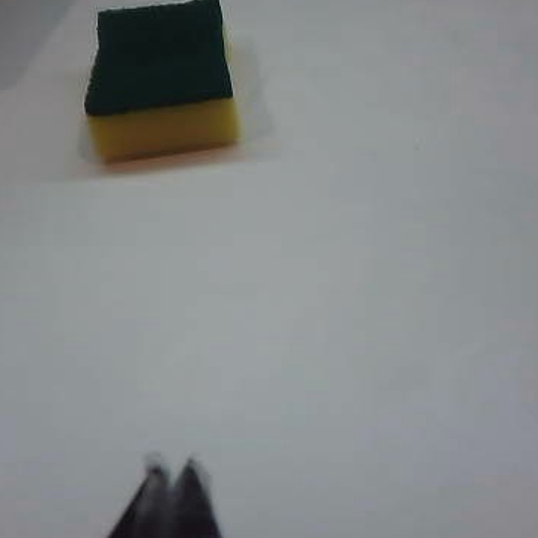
[INFO] required lateral move for the sponge: left
[INFO] fingertip advance needed to reach the sponge (mm): 240
